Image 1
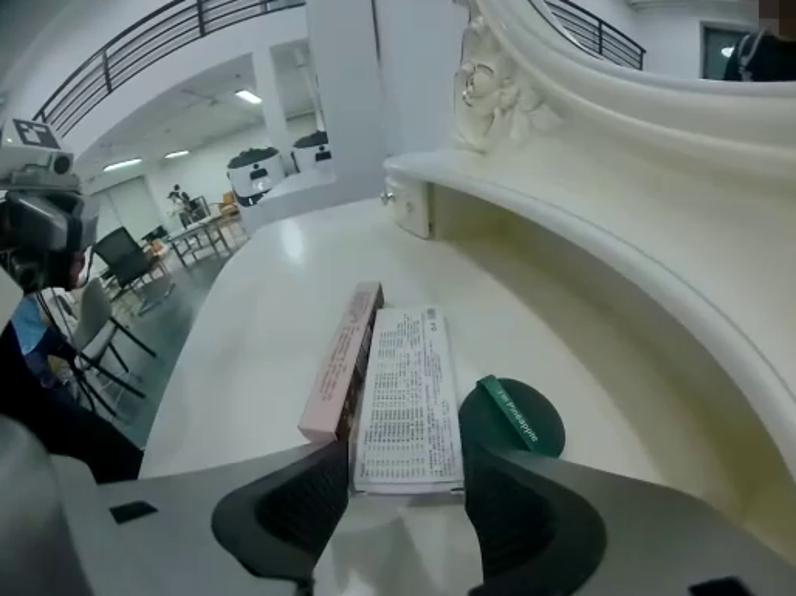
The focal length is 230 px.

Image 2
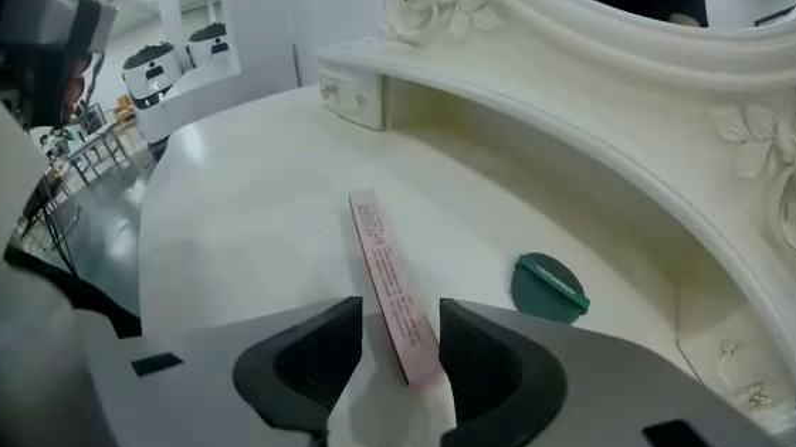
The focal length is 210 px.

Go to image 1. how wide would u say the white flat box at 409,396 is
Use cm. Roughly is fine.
about 5 cm
